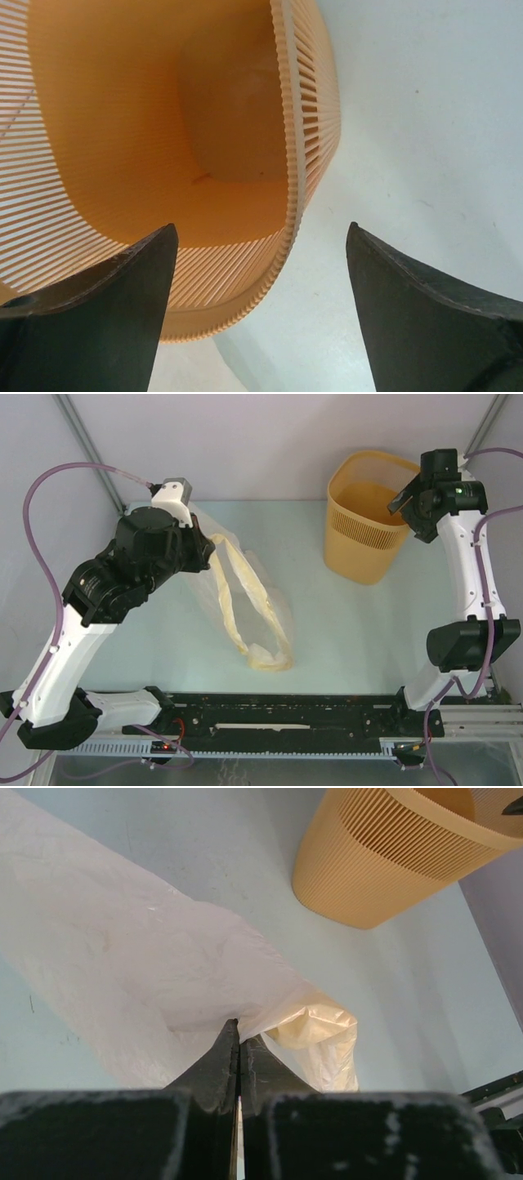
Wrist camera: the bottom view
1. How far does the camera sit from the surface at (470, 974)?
It's about 73 centimeters away.
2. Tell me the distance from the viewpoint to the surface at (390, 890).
Approximately 53 centimeters.
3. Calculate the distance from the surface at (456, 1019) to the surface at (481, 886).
33 centimeters
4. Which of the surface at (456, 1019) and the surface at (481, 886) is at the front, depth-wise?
Looks like the surface at (456, 1019).
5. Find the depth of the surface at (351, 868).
Its depth is about 52 centimeters.
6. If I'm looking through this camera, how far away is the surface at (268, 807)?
The depth is 70 centimeters.
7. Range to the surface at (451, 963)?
Maybe 72 centimeters.
